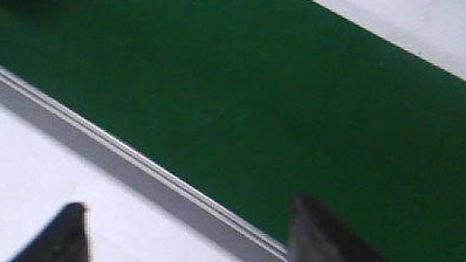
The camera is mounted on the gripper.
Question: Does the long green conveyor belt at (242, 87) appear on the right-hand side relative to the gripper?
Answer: Yes

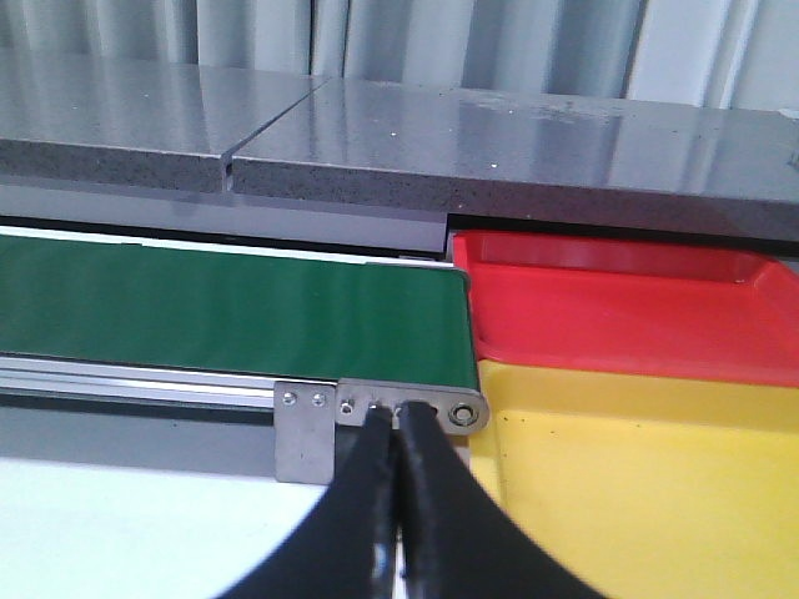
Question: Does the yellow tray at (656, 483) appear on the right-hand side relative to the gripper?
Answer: Yes

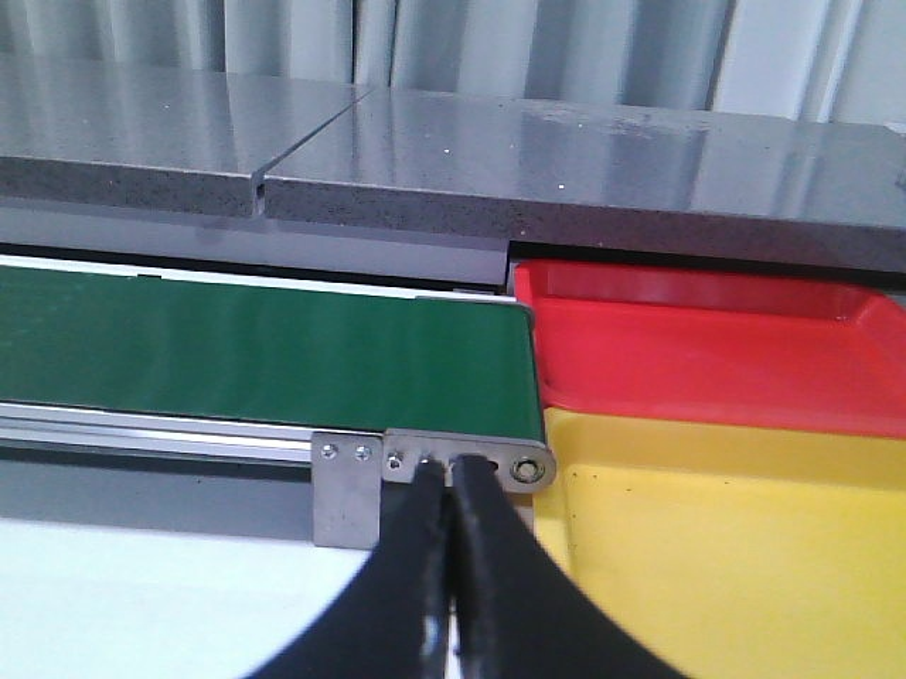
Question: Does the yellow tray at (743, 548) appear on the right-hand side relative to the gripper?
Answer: Yes

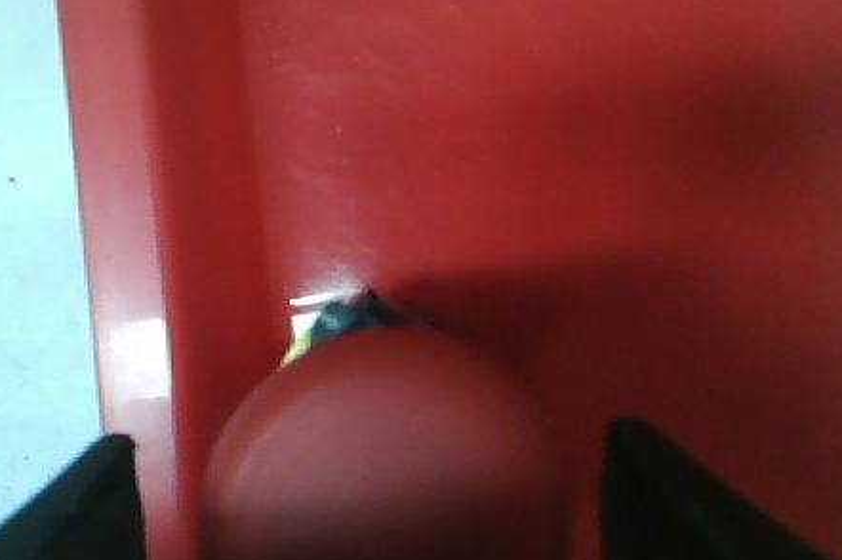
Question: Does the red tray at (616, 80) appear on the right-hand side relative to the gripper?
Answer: Yes

